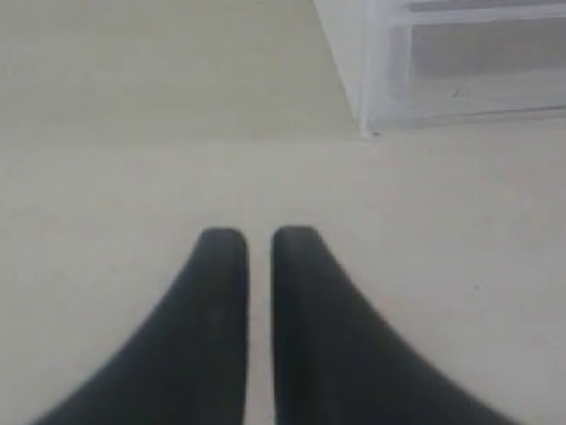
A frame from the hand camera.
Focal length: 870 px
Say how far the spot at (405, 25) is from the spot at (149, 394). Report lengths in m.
0.395 meters

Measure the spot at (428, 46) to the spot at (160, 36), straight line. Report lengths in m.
0.198 meters

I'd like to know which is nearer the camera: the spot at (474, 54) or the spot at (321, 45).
The spot at (474, 54)

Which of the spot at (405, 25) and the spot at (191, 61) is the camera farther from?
The spot at (191, 61)

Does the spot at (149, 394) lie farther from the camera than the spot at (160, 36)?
No

